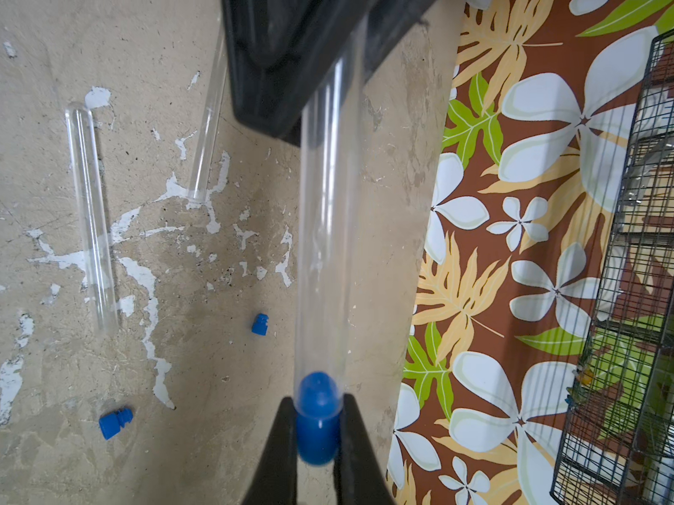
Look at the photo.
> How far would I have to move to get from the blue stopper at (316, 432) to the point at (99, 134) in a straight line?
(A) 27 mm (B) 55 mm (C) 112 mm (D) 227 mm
D
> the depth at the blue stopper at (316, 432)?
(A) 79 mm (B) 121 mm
A
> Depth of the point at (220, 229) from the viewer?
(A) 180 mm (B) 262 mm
B
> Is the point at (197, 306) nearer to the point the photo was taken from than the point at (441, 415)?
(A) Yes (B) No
A
